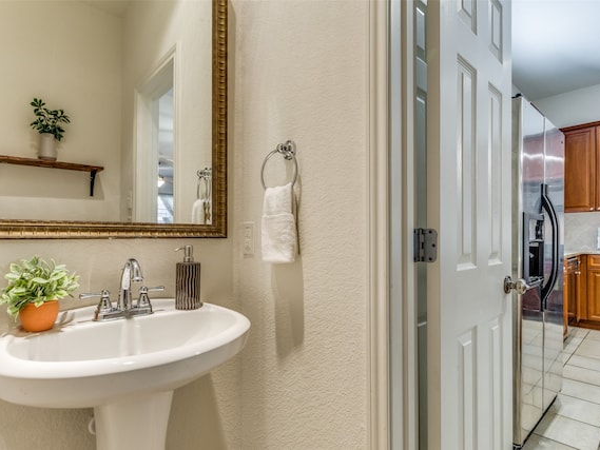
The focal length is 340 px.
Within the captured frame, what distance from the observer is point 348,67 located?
3.05 ft

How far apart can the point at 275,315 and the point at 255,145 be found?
62 centimetres

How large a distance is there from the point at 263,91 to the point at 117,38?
508 millimetres

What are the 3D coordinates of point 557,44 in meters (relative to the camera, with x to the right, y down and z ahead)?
(2.41, -1.69, 3.19)

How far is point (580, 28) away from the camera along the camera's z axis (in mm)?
2941

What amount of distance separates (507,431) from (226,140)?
5.47 ft

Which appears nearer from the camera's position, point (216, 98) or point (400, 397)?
point (400, 397)

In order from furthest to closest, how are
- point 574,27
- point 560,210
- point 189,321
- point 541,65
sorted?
point 541,65, point 574,27, point 560,210, point 189,321

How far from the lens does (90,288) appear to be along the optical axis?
105 cm

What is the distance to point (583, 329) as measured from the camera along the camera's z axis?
12.8ft

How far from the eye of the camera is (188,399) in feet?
4.06

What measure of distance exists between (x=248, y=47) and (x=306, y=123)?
0.52 m

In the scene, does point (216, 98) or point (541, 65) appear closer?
point (216, 98)

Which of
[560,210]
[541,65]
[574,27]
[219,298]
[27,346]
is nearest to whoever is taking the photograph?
[27,346]

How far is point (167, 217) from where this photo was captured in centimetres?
122

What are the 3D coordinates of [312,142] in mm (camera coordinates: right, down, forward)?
(39, -249, 1036)

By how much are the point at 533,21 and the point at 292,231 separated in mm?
3149

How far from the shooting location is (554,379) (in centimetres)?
205

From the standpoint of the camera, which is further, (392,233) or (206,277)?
(206,277)

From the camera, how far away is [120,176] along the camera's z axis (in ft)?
3.75

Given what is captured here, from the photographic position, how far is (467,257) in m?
1.10

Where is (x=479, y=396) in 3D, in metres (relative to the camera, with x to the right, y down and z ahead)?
(0.61, 0.58, 1.15)

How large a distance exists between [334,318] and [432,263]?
12.1 inches
